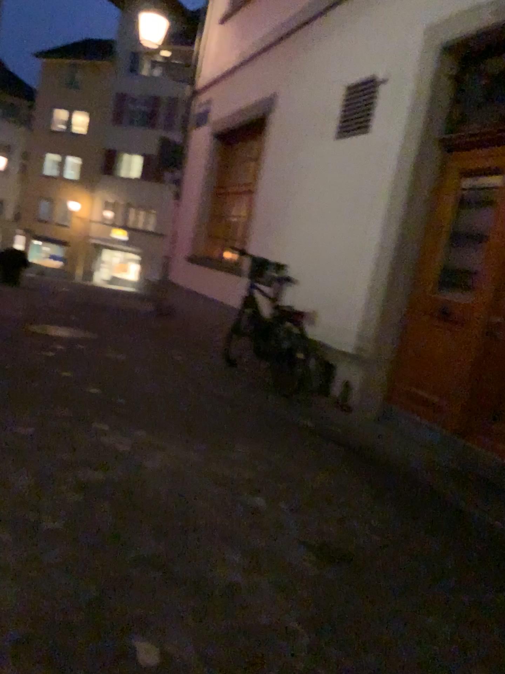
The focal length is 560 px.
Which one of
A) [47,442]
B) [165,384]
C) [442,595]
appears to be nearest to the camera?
[442,595]

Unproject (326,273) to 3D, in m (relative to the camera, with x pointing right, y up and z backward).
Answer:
(0.63, 0.47, -4.80)

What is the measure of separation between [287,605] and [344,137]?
387cm

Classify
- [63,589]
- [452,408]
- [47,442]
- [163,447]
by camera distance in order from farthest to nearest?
[452,408]
[163,447]
[47,442]
[63,589]

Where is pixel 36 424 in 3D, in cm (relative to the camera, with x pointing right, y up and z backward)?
(-123, -54, -322)

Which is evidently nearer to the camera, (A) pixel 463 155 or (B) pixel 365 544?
(B) pixel 365 544

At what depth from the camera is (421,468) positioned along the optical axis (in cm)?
356

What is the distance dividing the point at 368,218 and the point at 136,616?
11.0 ft

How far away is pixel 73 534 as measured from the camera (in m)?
2.19

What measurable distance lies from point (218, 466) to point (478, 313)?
79.7 inches

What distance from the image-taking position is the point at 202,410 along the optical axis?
4.08 m

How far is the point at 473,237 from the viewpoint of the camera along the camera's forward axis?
3.97 meters

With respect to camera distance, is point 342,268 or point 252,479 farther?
point 342,268

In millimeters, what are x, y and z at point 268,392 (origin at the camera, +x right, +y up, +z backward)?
(144, -541, -4867)

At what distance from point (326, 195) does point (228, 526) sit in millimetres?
3298

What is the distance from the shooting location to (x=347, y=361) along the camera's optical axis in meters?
4.47

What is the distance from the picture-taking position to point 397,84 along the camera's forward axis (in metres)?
4.27

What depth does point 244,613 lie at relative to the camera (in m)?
1.89

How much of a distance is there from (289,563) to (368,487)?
107 centimetres

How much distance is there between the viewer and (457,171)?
4.08m

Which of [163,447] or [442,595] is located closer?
[442,595]

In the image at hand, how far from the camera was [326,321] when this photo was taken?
4.68 metres

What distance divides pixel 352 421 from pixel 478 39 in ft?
9.33
